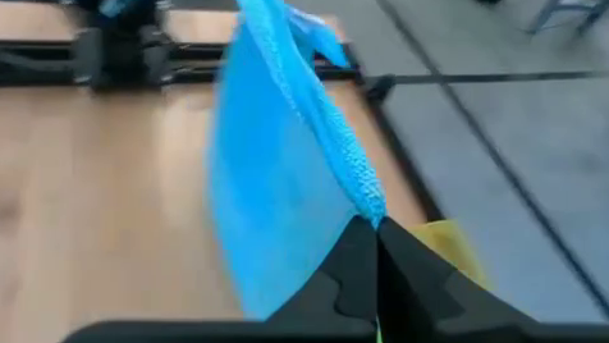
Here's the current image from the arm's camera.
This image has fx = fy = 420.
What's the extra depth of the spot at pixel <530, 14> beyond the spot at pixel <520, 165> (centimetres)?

117 cm

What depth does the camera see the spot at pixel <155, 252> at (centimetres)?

46 cm

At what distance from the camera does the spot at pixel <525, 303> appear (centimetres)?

160 cm

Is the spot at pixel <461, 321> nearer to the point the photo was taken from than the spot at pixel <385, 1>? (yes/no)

yes

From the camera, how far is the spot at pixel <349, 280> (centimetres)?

7 cm

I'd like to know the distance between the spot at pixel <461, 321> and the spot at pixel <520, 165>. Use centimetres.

234 cm

